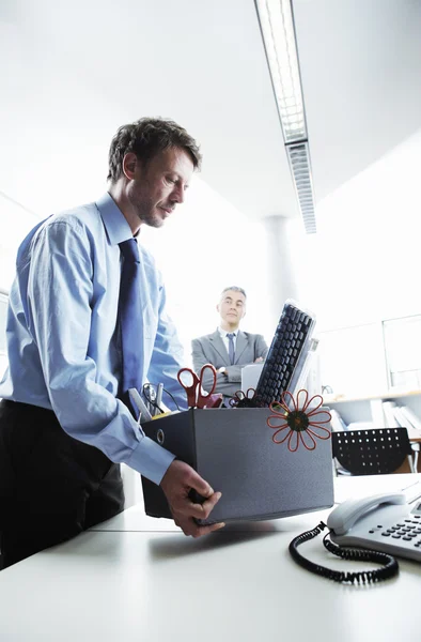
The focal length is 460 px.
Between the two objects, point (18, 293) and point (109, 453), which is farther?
point (18, 293)

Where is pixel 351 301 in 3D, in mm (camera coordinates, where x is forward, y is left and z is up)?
(7402, -2239, 315)

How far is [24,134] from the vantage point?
3488mm

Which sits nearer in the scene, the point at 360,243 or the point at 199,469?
the point at 199,469

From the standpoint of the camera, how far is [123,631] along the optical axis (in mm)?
481

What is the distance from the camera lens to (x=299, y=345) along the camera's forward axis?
3.23ft

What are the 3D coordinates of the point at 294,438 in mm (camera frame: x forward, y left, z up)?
(899, -162, -226)

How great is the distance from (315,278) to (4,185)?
14.6 feet

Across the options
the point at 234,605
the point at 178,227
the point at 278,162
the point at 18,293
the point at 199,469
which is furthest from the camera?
the point at 178,227

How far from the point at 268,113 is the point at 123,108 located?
100 cm

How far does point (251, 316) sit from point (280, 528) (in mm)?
6309

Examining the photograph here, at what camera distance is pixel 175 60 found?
271 centimetres

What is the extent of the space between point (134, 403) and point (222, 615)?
0.57m

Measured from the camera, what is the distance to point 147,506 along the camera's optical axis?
97 cm

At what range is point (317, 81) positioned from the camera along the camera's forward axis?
9.65ft

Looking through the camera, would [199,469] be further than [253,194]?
No

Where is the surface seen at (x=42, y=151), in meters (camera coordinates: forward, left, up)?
(3.71, 1.34, 1.35)

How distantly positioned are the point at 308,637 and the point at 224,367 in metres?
2.95

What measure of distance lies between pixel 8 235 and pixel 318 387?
435 centimetres

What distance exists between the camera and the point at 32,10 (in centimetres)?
246

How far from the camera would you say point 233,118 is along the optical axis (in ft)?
10.7

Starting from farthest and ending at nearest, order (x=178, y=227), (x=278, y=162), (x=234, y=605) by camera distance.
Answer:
(x=178, y=227)
(x=278, y=162)
(x=234, y=605)

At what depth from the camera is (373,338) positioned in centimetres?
735
